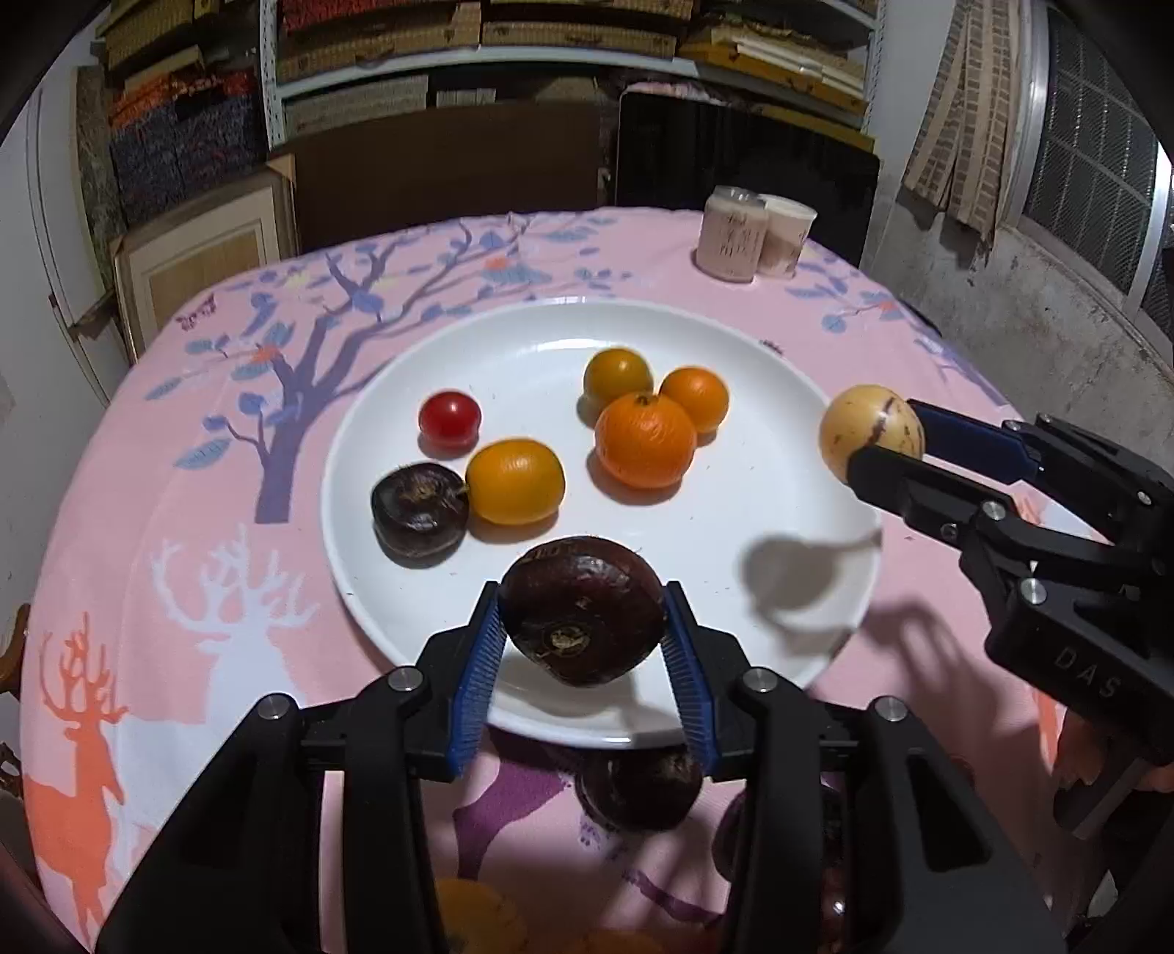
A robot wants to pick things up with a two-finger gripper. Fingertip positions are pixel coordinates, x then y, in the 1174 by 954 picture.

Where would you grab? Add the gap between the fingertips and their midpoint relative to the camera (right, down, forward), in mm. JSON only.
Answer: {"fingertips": [[549, 448], [730, 469]], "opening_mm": 89, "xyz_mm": [29, -12, 213]}

